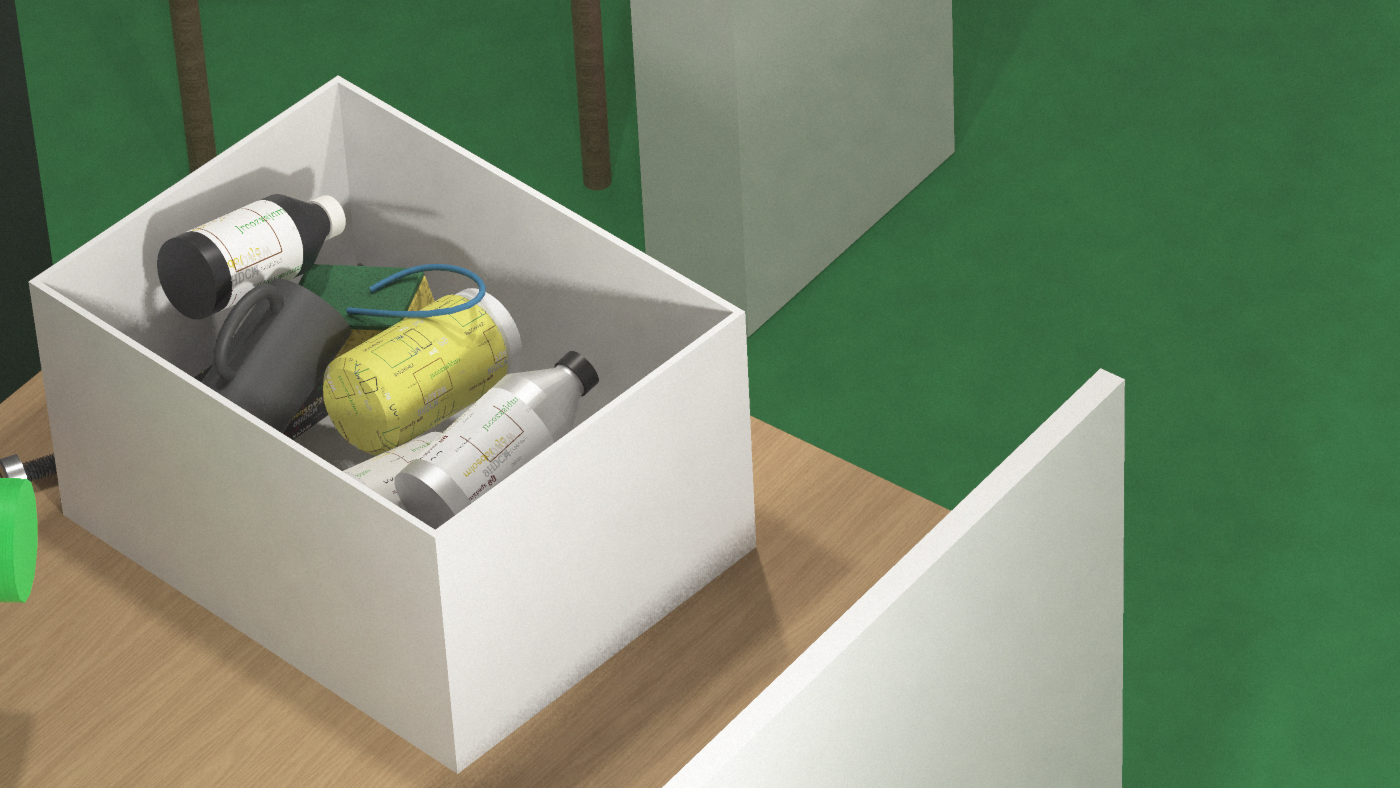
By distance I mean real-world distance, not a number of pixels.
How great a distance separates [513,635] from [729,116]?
4.982 feet

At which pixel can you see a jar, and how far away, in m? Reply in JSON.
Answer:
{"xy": [420, 372], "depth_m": 4.271}

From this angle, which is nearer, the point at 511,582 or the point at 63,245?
the point at 511,582

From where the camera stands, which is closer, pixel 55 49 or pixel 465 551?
pixel 465 551

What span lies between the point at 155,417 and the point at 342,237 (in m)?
0.317

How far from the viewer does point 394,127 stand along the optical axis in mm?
4406

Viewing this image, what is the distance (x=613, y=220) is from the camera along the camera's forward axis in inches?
234.17

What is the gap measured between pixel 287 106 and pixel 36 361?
3.746 feet

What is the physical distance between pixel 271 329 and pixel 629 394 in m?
0.286

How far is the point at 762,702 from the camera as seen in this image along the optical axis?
3.982 metres

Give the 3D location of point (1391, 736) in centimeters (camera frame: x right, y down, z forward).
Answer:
(60.3, 29.9, 537.9)

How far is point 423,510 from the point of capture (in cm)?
420.8

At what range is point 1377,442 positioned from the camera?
5.665m

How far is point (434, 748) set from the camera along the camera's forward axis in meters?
4.213

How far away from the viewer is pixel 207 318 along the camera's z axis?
443.7 centimetres

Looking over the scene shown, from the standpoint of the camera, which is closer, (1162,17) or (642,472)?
(642,472)

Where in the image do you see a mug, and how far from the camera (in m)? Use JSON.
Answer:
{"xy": [275, 350], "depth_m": 4.285}

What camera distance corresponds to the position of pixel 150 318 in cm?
438.7

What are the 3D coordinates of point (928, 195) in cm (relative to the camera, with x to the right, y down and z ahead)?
(22.1, -19.2, 595.7)
